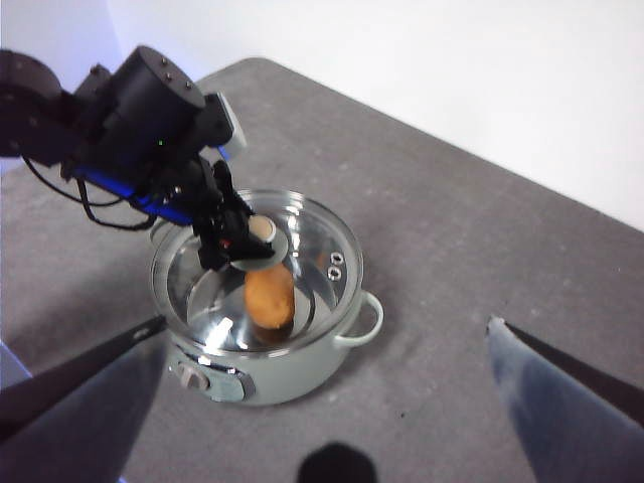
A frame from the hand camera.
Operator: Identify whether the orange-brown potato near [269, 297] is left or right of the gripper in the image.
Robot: left
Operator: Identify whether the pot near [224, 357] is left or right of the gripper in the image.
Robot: left
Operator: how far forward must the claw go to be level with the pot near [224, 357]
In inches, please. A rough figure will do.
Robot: 10
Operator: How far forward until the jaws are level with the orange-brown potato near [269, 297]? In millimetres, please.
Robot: 356
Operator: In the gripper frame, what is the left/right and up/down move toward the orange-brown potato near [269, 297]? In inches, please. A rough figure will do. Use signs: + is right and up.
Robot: (-3, -7)
